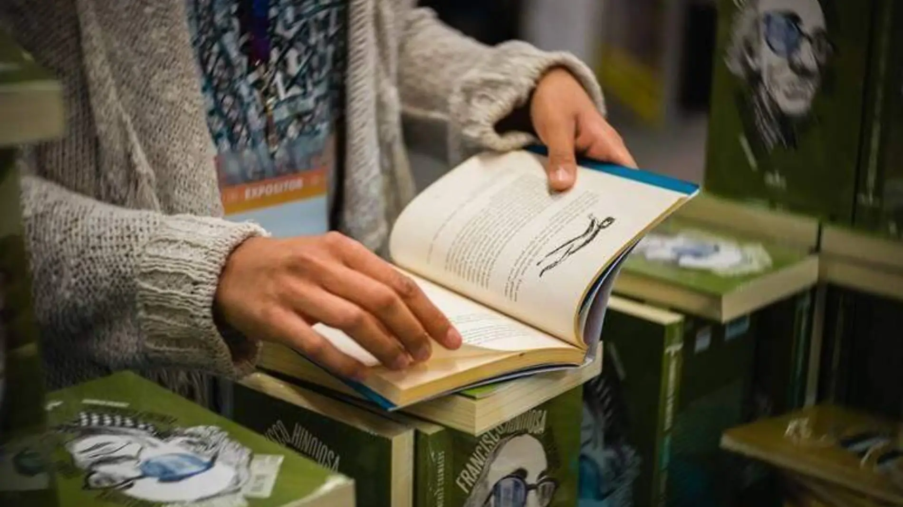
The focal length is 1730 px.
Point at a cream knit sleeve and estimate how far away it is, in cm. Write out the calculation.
Pixel: (128, 284)
Edge pixels: (25, 232), (256, 349)
Size in pixels = √((256 - 25)² + (349 - 232)²) = 259 px
Actual size ≈ 14.8 cm
Depth = focal length · actual size / size in pixels = 1730 · 14.8 / 259 = 98.9 cm
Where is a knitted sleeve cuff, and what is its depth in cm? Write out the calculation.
Pixel: (191, 296)
Edge pixels: (184, 217), (197, 368)
Size in pixels = √((197 - 184)² + (368 - 217)²) = 152 px
Actual size ≈ 8.5 cm
Depth = focal length · actual size / size in pixels = 1730 · 8.5 / 152 = 96.7 cm
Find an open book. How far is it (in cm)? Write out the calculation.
Pixel: (511, 271)
Edge pixels: (291, 375), (667, 177)
Size in pixels = √((667 - 291)² + (375 - 177)²) = 425 px
Actual size ≈ 26.3 cm
Depth = focal length · actual size / size in pixels = 1730 · 26.3 / 425 = 107.1 cm
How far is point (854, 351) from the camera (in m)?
1.354
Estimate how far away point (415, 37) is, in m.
1.315
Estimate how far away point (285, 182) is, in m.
1.203
